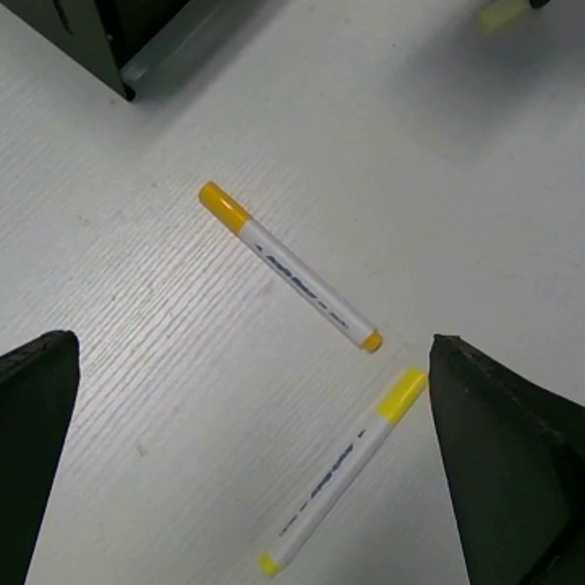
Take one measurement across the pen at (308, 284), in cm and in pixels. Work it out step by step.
Physical span ≈ 12.4 cm
Opposite edges: (202, 188), (377, 347)
Span in pixels = √((377 − 202)² + (347 − 188)²) = 236 px
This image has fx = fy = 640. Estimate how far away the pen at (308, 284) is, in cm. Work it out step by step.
Distance from the camera = focal length × physical span ÷ span in pixels = 640 × 12.4 ÷ 236 = 33.6 cm
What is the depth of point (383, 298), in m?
0.336
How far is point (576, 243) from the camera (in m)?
0.349
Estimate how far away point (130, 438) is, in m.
0.313
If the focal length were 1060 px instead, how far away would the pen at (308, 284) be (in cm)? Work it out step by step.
Distance from the camera = focal length × physical span ÷ span in pixels = 1060 × 12.4 ÷ 236 = 55.7 cm
